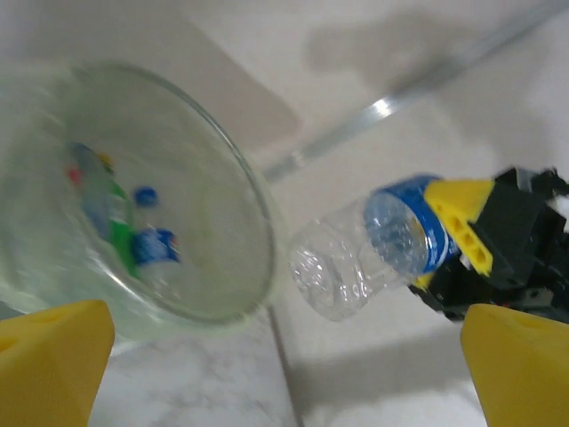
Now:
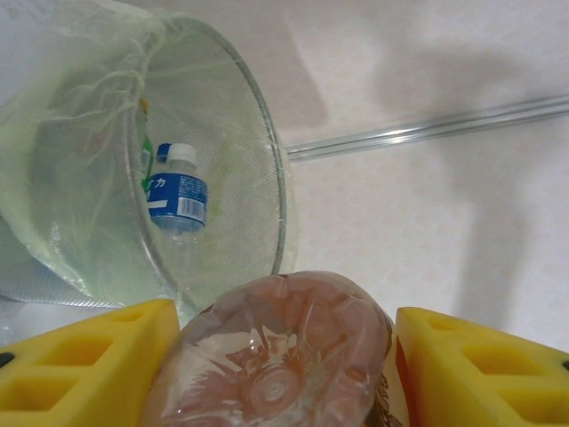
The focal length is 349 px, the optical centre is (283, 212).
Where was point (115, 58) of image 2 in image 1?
[25, 107]
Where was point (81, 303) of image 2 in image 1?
hidden
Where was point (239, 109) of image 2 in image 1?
[192, 132]
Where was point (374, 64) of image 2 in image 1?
[320, 53]
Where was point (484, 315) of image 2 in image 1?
hidden
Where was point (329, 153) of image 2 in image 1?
[317, 154]
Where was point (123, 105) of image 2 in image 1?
[42, 144]
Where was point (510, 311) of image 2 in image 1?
hidden
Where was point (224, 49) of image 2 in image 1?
[152, 80]
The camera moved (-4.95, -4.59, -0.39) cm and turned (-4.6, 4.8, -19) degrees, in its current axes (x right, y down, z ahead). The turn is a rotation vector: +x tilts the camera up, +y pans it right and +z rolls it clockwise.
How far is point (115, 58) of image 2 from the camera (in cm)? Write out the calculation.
In image 1: (25, 107)
Lens distortion: small
Corrected for the turn = (25, 107) rotated by (4.6, -4.8, 19) degrees = (25, -25)
Parallax in x = 25 - 115 = -90 px
Pixels from centre = 25 - 283 = -258 px
Depth = (focal length * move right - pixels from centre * move ahead) / parallax = (349 * (-4.95) - (-258) * (-0.39)) / (-90) = (-1727.55 - 100.62) / (-90) = -1828.17 / (-90) = 20.3 cm
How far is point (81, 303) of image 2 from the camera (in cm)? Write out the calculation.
In image 1: hidden, so can't triangulate
Depth ~ 31.8 cm
